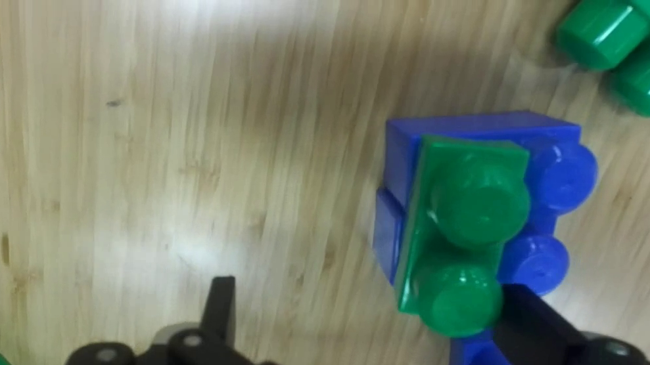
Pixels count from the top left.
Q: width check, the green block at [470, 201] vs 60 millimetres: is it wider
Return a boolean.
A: False
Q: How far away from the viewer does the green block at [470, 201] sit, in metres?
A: 0.139 metres.
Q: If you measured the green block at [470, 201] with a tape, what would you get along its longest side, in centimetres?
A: 6.2 centimetres.
